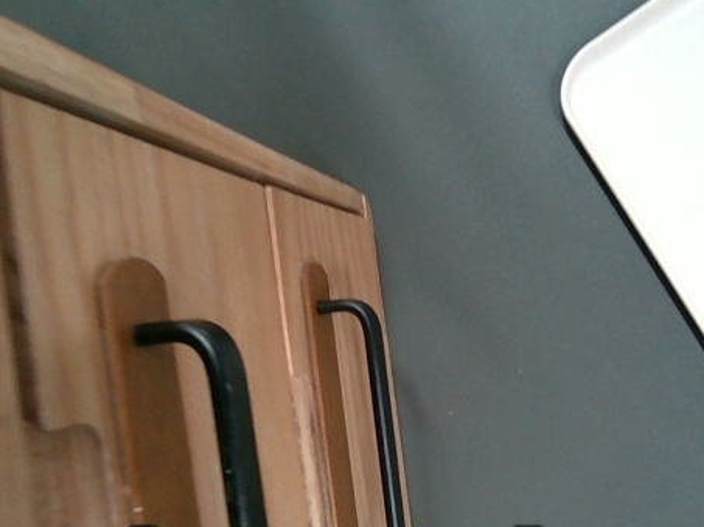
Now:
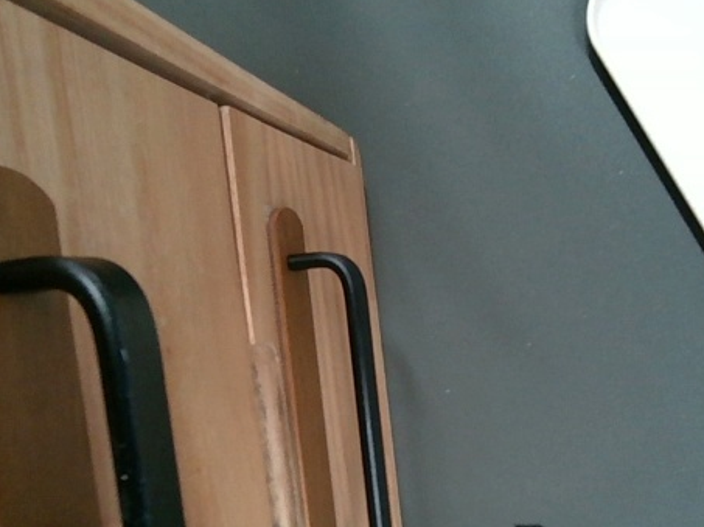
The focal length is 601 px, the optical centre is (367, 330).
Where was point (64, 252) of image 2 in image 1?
[171, 314]
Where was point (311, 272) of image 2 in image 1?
[334, 315]
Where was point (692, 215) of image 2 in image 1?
[655, 259]
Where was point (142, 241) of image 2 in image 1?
[216, 300]
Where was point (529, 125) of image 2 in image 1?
[515, 183]
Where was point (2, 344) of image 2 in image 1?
[138, 381]
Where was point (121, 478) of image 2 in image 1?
[226, 471]
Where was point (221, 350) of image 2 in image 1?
[269, 381]
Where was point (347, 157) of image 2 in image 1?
[360, 213]
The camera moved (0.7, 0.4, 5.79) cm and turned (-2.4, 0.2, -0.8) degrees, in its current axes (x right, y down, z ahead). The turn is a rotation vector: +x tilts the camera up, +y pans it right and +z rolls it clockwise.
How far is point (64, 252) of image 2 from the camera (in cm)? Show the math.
Same point in image 1: (171, 314)
Lens distortion: small
Without the rotation = (171, 314) rotated by (2.4, -0.2, 0.8) degrees = (169, 286)
Parallax in x = 169 - 64 = 105 px
Pixels from centre = 169 - 367 = -198 px
Depth = (focal length * move right - pixels from centre * move ahead) / parallax = (601 * 0.7 - (-198) * 5.79) / 105 = (420.7 - (-1146.42)) / 105 = 1567.12 / 105 = 14.9 cm
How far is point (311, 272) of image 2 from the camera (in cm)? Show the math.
Same point in image 1: (334, 315)
Lens distortion: small
Without the rotation = (334, 315) rotated by (2.4, -0.2, 0.8) degrees = (332, 289)
Parallax in x = 332 - 311 = 21 px
Pixels from centre = 332 - 367 = -35 px
Depth = (focal length * move right - pixels from centre * move ahead) / parallax = (601 * 0.7 - (-35) * 5.79) / 21 = (420.7 - (-202.65)) / 21 = 623.35 / 21 = 29.7 cm
